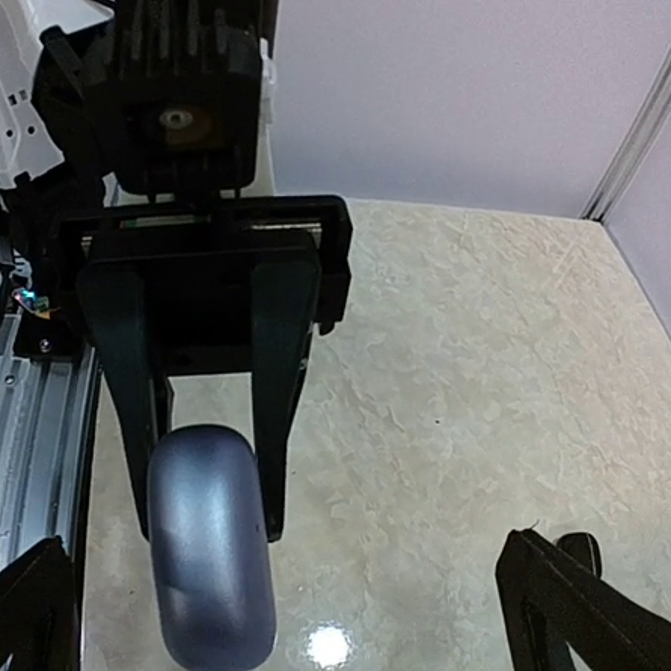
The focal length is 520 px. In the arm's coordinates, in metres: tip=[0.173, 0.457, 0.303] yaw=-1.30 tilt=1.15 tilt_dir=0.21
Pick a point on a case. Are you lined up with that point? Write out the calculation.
Case: at (207, 566)
Where the gripper would land if it went straight down: (279, 585)
Gap right in the image: about -0.016 m
Gap up in the image: about 0.003 m
Image right, in the arm's axes = (cos(yaw), sin(yaw)) = (cos(-1.30), sin(-1.30)) = (0.267, -0.964)
Image up, in the arm's axes = (-sin(yaw), cos(yaw)) = (0.964, 0.267)
Move = gap right * image right + gap up * image up = -0.016 * (0.267, -0.964) + 0.003 * (0.964, 0.267) = (-0.001, 0.016) m
Goal = tip + move = (0.173, 0.457) + (-0.001, 0.016) = (0.172, 0.473) m
Length of the move = sqrt((-0.001)^2 + 0.016^2) = 0.016 m
Lined up (within 0.02 m)? 0.016 < 0.02, so yes
